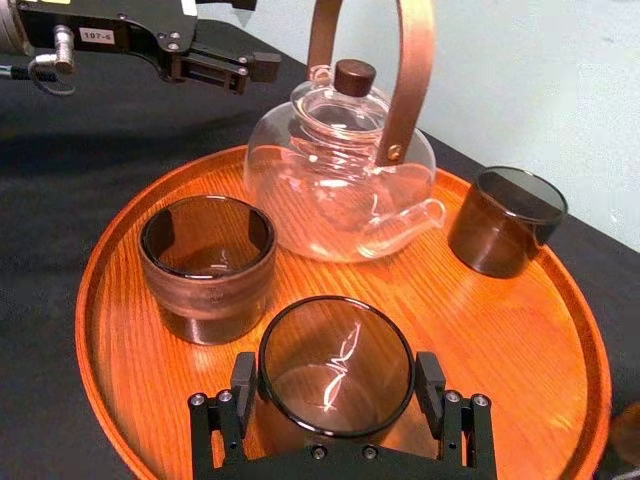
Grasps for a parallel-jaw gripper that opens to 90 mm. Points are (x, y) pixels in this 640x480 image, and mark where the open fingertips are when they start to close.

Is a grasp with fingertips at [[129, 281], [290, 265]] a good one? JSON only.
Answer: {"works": true}

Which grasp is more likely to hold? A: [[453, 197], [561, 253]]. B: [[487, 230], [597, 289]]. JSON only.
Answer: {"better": "A", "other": "finger_hits_object"}

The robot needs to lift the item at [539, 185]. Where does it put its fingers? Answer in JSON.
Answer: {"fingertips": [[449, 200], [561, 250]]}

